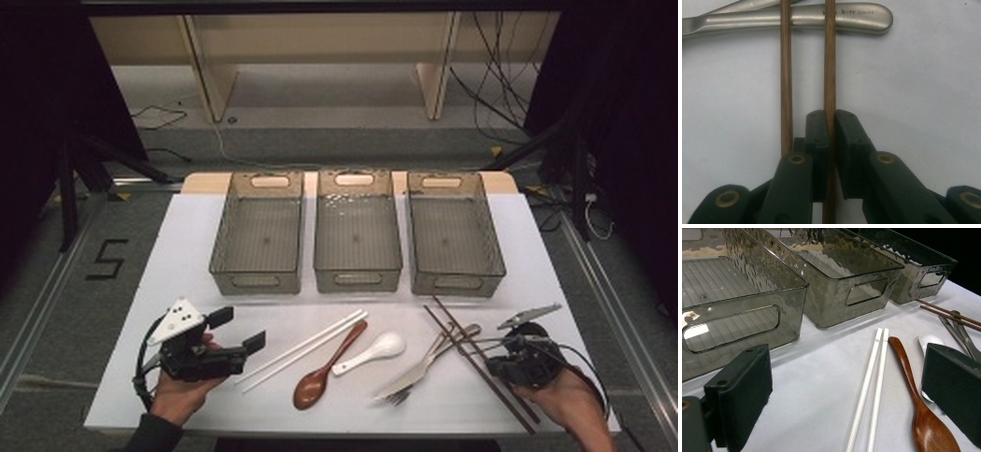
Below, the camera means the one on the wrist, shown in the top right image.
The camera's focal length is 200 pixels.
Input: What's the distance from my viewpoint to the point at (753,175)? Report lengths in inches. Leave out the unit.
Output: 4.4
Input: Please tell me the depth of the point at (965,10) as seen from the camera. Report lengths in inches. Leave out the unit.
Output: 4.8
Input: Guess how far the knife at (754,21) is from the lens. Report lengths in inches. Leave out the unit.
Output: 4.5
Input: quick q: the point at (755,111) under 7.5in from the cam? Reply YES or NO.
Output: YES.
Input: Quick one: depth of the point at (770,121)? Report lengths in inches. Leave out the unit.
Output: 4.6
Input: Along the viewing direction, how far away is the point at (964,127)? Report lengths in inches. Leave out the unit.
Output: 4.5
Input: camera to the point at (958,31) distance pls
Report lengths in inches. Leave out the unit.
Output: 4.8
